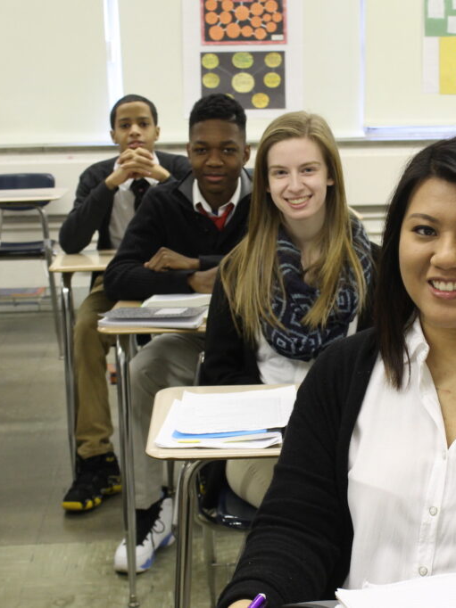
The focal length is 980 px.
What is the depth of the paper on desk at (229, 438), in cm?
174.7
